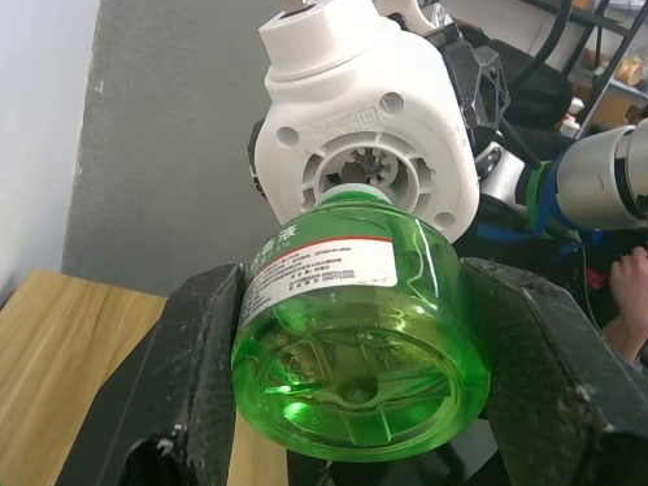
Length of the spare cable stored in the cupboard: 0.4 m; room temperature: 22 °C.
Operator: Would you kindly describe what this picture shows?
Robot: A clear green bottle of liquid with a white label is held between two dark gripper fingers, in front of a white mechanical part with a round opening.
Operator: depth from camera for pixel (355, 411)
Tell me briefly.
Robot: It's 0.091 metres away.
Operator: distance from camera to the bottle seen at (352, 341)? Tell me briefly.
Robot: Its depth is about 0.080 metres.
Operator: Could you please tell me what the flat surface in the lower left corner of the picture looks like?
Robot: It looks like a light brown surface with a wood grain.
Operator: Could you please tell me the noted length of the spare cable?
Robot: The spare cable's noted length is 0.4 m.
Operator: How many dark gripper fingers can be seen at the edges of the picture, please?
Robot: Two gripper fingers.
